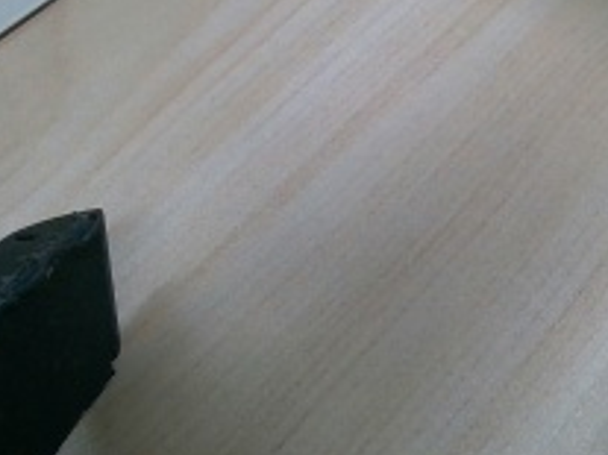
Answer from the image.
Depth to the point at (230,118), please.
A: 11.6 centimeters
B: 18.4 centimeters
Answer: A: 11.6 centimeters
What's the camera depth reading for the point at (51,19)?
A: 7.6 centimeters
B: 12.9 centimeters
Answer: B: 12.9 centimeters
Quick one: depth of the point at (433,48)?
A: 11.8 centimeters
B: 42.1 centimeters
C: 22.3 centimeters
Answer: A: 11.8 centimeters
